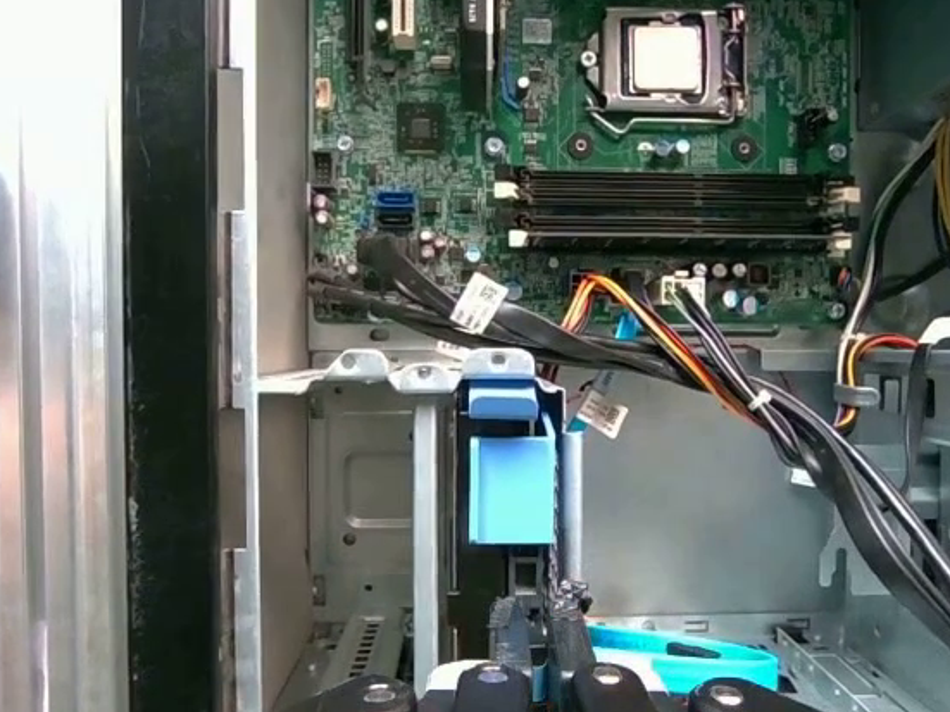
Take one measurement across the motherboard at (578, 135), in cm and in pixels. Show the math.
True span ≈ 24.4 cm
Edge pixels: (312, 135), (850, 135)
Span in the image = 850 - 312 = 538 px
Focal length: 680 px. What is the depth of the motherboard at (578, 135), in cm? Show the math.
Distance from the camera = focal length · true span / span in the image = 680 · 24.4 / 538 = 30.8 cm
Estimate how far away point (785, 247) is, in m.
0.302
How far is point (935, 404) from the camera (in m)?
0.252
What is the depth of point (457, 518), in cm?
16.9
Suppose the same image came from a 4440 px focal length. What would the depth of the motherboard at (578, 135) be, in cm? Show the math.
Distance from the camera = focal length · true span / span in the image = 4440 · 24.4 / 538 = 201.4 cm
